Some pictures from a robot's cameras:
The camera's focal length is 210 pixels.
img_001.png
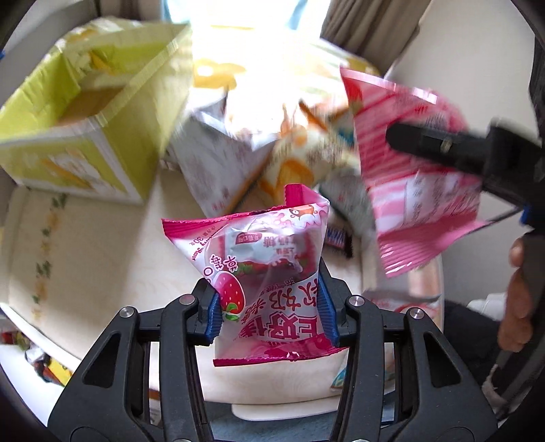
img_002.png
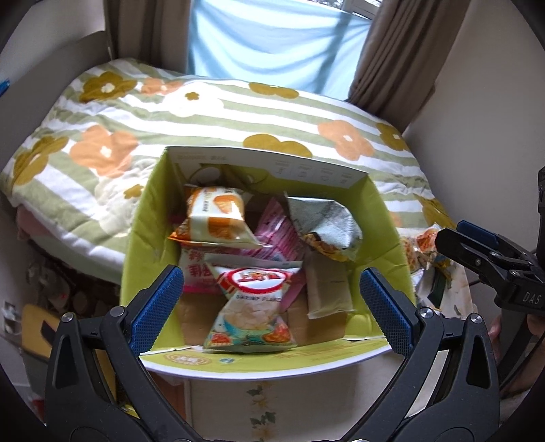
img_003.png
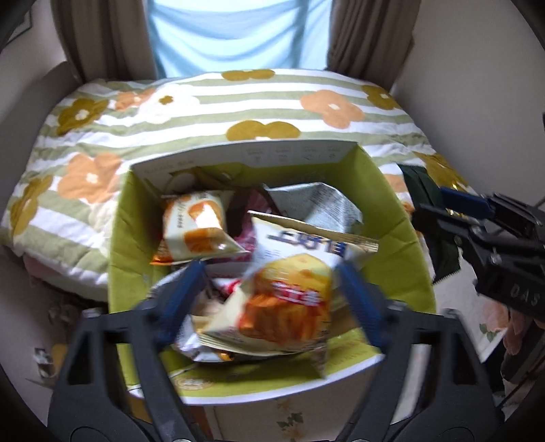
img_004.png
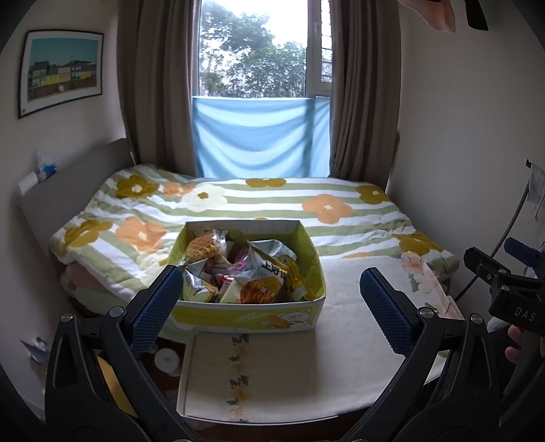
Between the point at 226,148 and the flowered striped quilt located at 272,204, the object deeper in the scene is the point at 226,148.
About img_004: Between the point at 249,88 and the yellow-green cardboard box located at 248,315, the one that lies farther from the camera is the point at 249,88.
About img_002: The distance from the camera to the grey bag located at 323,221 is 27.2 centimeters.
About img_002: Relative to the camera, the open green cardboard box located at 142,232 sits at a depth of 18.6 centimeters.
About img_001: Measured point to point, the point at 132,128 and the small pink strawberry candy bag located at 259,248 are 14.2 centimeters apart.
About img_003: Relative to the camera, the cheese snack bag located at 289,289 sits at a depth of 12.9 centimeters.
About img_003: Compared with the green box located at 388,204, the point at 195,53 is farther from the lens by 73.4 centimeters.
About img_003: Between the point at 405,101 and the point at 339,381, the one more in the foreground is the point at 339,381.
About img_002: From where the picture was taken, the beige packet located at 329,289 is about 26.9 centimeters away.
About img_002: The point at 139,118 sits 66.2 centimeters from the camera.
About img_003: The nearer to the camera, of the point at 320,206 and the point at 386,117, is the point at 320,206.
